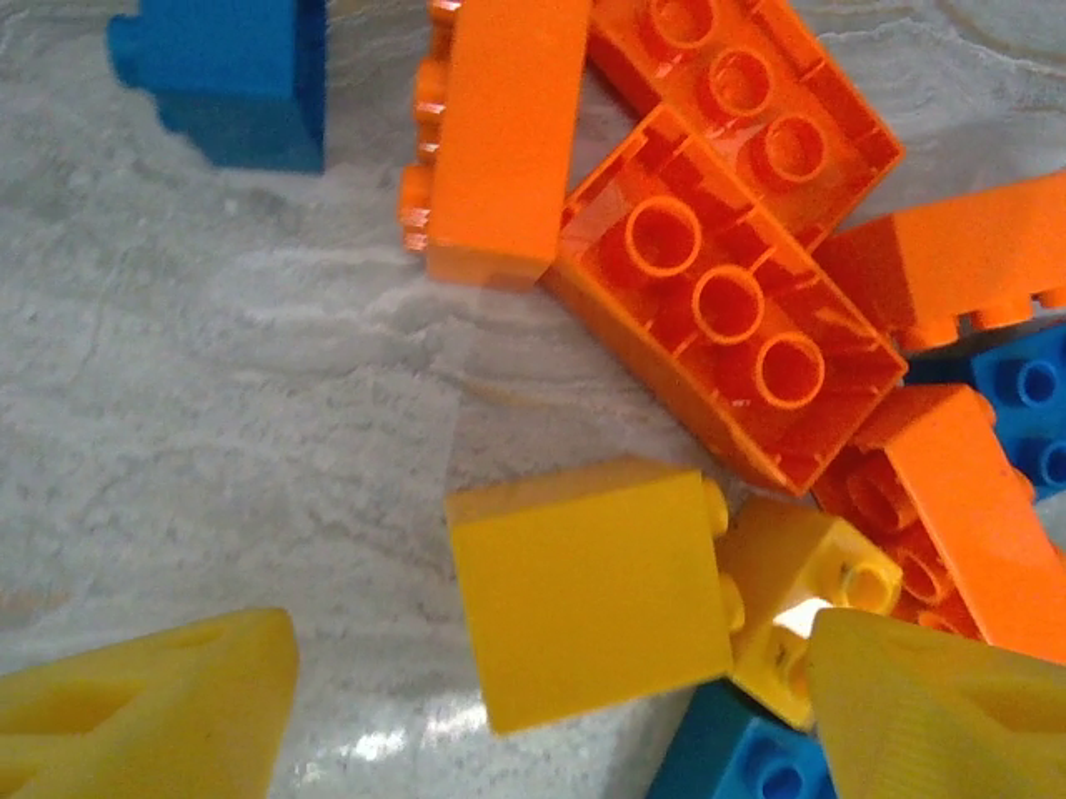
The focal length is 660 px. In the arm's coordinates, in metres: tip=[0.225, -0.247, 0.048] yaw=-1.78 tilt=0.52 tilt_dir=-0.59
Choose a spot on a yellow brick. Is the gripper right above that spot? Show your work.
Yellow brick: at (583, 591)
Spot straight below the gripper: (547, 642)
Offset right in the image ≈ 0.006 m
Offset up in the image ≈ 0.007 m
Image right, in the arm's axes = (cos(yaw), sin(yaw)) = (cos(-1.78), sin(-1.78)) = (-0.208, -0.978)
Image up, in the arm's axes = (-sin(yaw), cos(yaw)) = (0.978, -0.208)
Move = offset right × image right + offset up × image up = 0.006 × (-0.208, -0.978) + 0.007 × (0.978, -0.208) = (0.006, -0.007) m
Goal = tip + move = (0.225, -0.247) + (0.006, -0.007) = (0.231, -0.254) m
Length of the move = √(0.006² + (-0.007)²) = 0.009 m
Lined up (within 0.02 m)? 0.009 < 0.02, so yes
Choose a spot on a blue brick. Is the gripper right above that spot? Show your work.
Blue brick: at (225, 75)
Spot straight below the gripper: (547, 642)
Offset right in the image ≈ -0.043 m
Offset up in the image ≈ 0.078 m
Image right, in the arm's axes = (cos(yaw), sin(yaw)) = (cos(-1.78), sin(-1.78)) = (-0.208, -0.978)
Image up, in the arm's axes = (-sin(yaw), cos(yaw)) = (0.978, -0.208)
Move = offset right × image right + offset up × image up = -0.043 × (-0.208, -0.978) + 0.078 × (0.978, -0.208) = (0.085, 0.026) m
Goal = tip + move = (0.225, -0.247) + (0.085, 0.026) = (0.310, -0.221) m
Length of the move = √(0.085² + 0.026²) = 0.089 m
Lined up (within 0.02 m)? 0.089 ≥ 0.02, so no
